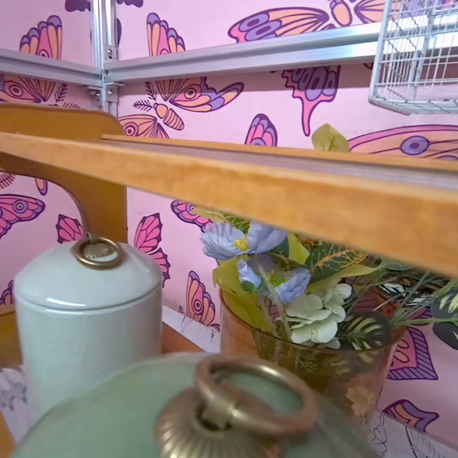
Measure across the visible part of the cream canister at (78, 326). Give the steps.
Real size: about 6.9 cm
Edge pixels: (19, 334), (161, 315)
Size in the image = sqrt((161 - 19)^2 + (334 - 315)^2) = 143 px
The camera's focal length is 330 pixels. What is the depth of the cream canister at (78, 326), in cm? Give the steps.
Depth = focal length * real size / size in the image = 330 * 6.9 / 143 = 15.9 cm
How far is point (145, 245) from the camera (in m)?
0.703
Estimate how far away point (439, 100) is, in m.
0.350
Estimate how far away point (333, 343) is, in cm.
27.2
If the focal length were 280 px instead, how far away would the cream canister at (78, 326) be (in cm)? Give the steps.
Depth = focal length * real size / size in the image = 280 * 6.9 / 143 = 13.5 cm
